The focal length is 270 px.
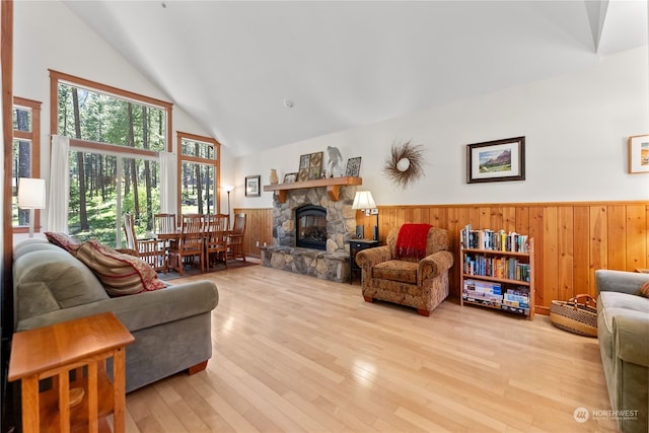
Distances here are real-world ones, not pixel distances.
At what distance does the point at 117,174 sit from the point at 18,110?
5.04 feet

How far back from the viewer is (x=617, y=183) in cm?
253

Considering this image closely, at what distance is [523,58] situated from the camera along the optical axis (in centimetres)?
276

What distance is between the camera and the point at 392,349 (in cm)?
216

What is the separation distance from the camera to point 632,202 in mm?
2449

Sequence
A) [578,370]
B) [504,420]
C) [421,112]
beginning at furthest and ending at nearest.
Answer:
1. [421,112]
2. [578,370]
3. [504,420]

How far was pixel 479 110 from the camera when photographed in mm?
3287

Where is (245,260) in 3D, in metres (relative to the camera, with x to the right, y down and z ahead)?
(-1.74, 0.96, 6.00)

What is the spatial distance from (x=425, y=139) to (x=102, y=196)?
18.9ft

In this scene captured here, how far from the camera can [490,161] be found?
10.5 ft

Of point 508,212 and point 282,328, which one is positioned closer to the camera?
point 282,328

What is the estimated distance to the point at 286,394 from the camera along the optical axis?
64.2 inches

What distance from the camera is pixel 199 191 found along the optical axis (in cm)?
654

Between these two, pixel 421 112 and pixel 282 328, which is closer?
pixel 282 328

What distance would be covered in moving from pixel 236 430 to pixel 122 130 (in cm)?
604

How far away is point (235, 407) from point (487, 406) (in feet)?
4.64

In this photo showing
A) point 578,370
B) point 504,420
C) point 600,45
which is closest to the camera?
point 504,420

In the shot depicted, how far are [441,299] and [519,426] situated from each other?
1763 millimetres

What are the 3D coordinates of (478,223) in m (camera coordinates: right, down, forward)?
(1.87, 0.09, 3.31)

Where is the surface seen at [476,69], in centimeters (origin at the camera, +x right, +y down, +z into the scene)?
(169, -164, 303)

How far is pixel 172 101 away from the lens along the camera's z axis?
19.5ft

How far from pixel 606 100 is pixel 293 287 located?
157 inches

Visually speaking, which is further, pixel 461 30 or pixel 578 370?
pixel 461 30
